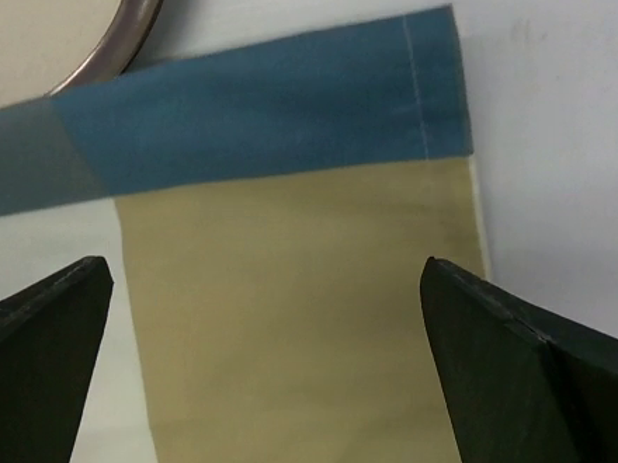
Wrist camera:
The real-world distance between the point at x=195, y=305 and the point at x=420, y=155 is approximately 13.4 centimetres.
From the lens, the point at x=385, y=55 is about 27.1 centimetres away.
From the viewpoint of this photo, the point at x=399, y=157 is 27.1 centimetres away.
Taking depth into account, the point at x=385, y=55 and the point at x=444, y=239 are 9.4 centimetres apart.
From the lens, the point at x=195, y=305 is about 28.0 centimetres away.
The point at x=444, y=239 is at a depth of 27.0 centimetres.
